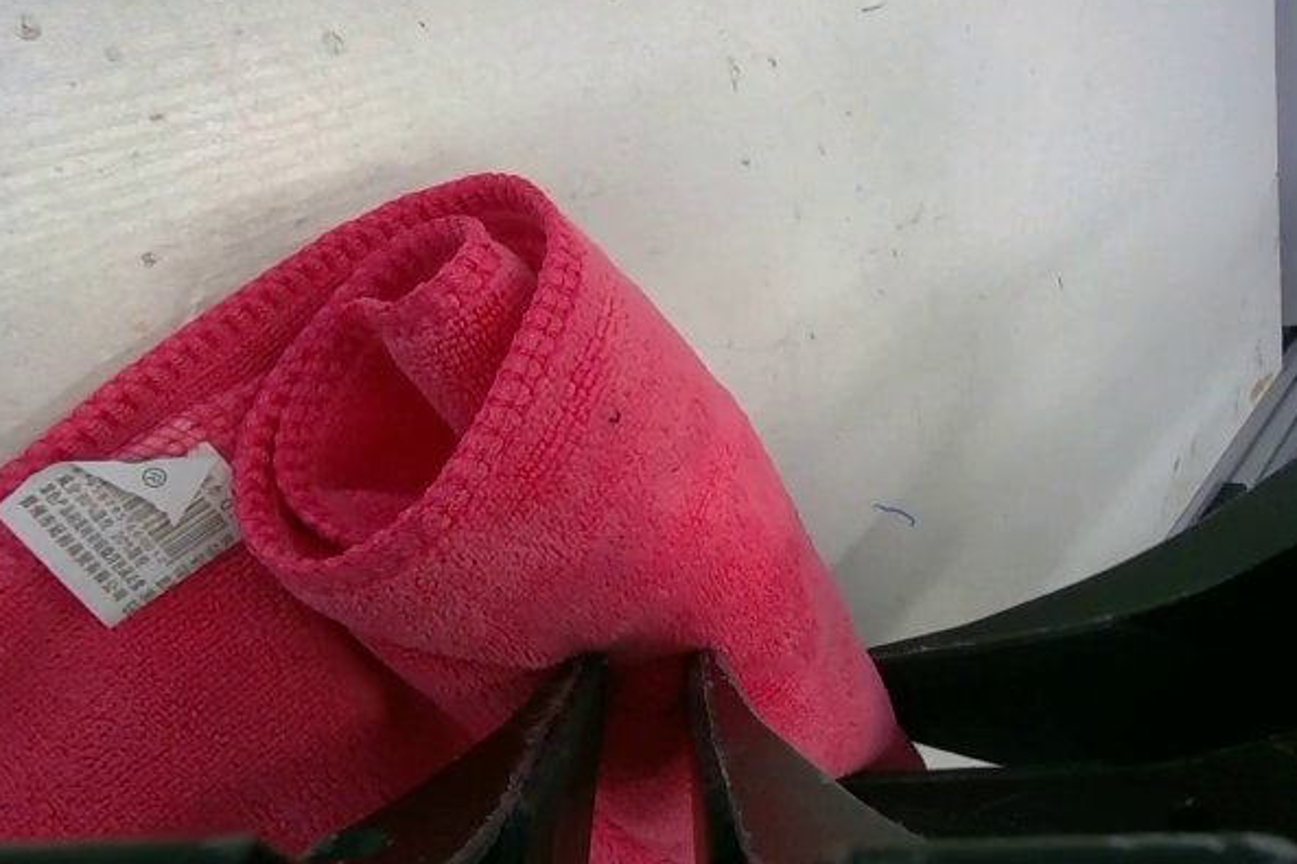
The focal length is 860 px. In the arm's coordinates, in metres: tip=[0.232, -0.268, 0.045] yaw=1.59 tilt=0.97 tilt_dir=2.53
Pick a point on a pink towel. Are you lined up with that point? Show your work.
Pink towel: at (499, 480)
Spot straight below the gripper: (645, 661)
Gap right in the picture: about -0.036 m
Gap up in the picture: about 0.034 m
Picture right, in the arm's axes = (cos(yaw), sin(yaw)) = (cos(1.59), sin(1.59)) = (-0.019, 1.000)
Picture up, in the arm's axes = (-sin(yaw), cos(yaw)) = (-1.000, -0.019)
Move = gap right * picture right + gap up * picture up = -0.036 * (-0.019, 1.000) + 0.034 * (-1.000, -0.019) = (-0.033, -0.037) m
Goal = tip + move = (0.232, -0.268) + (-0.033, -0.037) = (0.199, -0.305) m
Length of the move = sqrt((-0.033)^2 + (-0.037)^2) = 0.050 m
Lined up (within 0.02 m)? 0.050 >= 0.02, so no
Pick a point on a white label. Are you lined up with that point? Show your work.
White label: at (121, 530)
Spot straight below the gripper: (645, 661)
Gap right in the picture: about -0.073 m
Gap up in the picture: about 0.026 m
Picture right, in the arm's axes = (cos(yaw), sin(yaw)) = (cos(1.59), sin(1.59)) = (-0.019, 1.000)
Picture up, in the arm's axes = (-sin(yaw), cos(yaw)) = (-1.000, -0.019)
Move = gap right * picture right + gap up * picture up = -0.073 * (-0.019, 1.000) + 0.026 * (-1.000, -0.019) = (-0.025, -0.073) m
Goal = tip + move = (0.232, -0.268) + (-0.025, -0.073) = (0.207, -0.341) m
Length of the move = sqrt((-0.025)^2 + (-0.073)^2) = 0.077 m
Lined up (within 0.02 m)? 0.077 >= 0.02, so no
